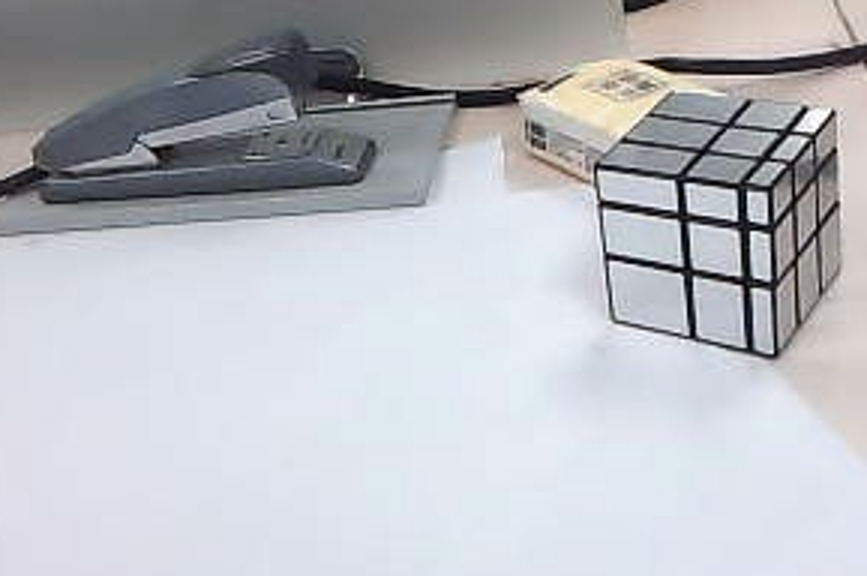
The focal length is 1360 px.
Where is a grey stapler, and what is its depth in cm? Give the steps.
Location: (220, 124)
Opposite edges: (196, 68), (207, 193)
Size in the image = sqrt((207 - 196)^2 + (193 - 68)^2) = 125 px
Actual size: about 5.0 cm
Distance from the camera = focal length * actual size / size in the image = 1360 * 5.0 / 125 = 54.4 cm
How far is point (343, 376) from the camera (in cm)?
42.7
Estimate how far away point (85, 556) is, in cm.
36.8
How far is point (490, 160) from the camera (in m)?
0.551
